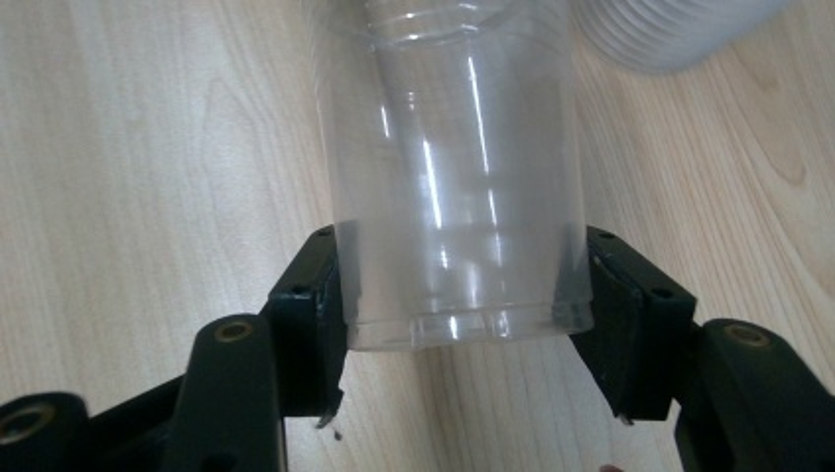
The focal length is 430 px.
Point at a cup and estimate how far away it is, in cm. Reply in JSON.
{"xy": [444, 99], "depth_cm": 7.7}
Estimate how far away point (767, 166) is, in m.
0.179
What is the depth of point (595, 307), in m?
0.085
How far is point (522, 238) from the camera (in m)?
0.078
